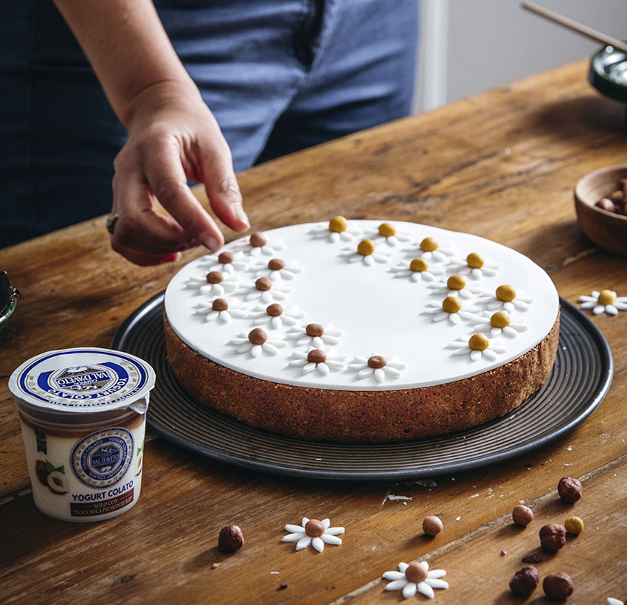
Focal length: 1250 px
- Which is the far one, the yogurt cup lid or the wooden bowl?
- the wooden bowl
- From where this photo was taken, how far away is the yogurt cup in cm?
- 62.1 cm
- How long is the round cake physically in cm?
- 23.3 cm
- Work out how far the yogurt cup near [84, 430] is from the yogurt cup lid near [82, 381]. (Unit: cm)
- 3.2 cm
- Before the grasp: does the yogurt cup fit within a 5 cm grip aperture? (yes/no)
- no
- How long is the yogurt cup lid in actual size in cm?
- 7.4 cm
